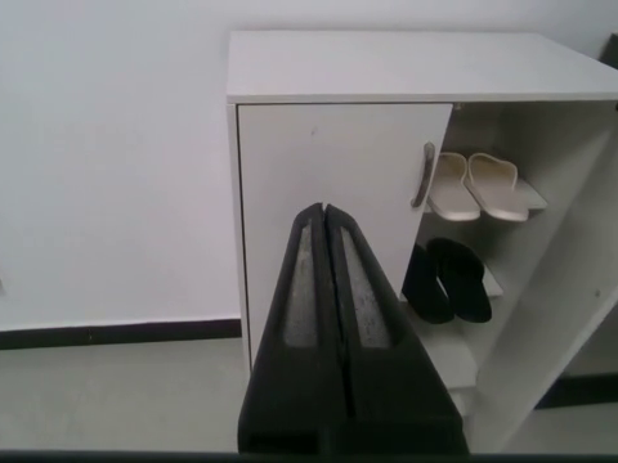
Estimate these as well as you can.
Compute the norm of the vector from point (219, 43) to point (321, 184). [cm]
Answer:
34cm
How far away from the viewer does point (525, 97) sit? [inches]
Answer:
20in
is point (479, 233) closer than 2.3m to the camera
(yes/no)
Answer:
yes
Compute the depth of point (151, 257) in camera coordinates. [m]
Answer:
0.97m
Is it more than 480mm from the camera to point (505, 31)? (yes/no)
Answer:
yes
